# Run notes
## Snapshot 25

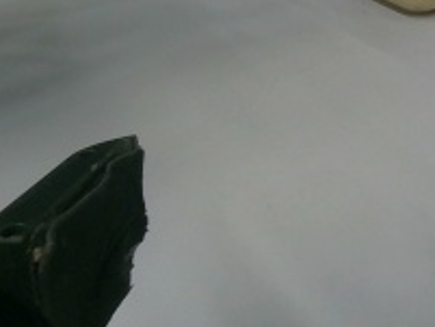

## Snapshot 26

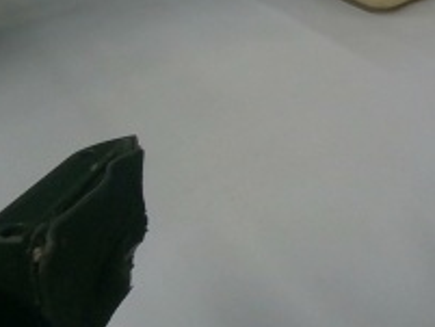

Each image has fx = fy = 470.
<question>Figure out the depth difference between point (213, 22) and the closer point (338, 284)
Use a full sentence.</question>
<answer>Point (213, 22) is farther from the camera than point (338, 284) by 0.169 m.</answer>
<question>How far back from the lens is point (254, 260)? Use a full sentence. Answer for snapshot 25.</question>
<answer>Relative to the camera, point (254, 260) sits at a depth of 0.200 m.</answer>
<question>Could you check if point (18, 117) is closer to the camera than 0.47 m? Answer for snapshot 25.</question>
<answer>yes</answer>
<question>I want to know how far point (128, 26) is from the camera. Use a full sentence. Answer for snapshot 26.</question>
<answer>Along the camera's viewing axis, point (128, 26) is 0.369 m out.</answer>
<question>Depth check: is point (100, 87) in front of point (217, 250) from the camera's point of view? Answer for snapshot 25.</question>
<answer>no</answer>
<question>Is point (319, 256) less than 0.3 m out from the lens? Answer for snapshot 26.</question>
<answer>yes</answer>
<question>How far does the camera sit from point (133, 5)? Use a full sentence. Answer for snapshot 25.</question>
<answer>The distance between the lens and point (133, 5) is 0.399 m.</answer>
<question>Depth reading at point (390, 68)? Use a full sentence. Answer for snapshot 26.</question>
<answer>Point (390, 68) appears at a camera distance of 0.276 m.</answer>
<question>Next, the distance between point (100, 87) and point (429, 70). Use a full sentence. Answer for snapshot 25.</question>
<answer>The 3D distance between point (100, 87) and point (429, 70) comes to 0.209 m.</answer>
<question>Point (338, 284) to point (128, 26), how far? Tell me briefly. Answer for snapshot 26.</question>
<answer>Straight-line distance, point (338, 284) to point (128, 26): 0.266 m.</answer>
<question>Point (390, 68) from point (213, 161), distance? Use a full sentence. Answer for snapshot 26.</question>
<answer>The distance of point (390, 68) from point (213, 161) is about 0.126 m.</answer>
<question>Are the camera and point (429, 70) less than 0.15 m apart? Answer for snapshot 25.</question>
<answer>no</answer>
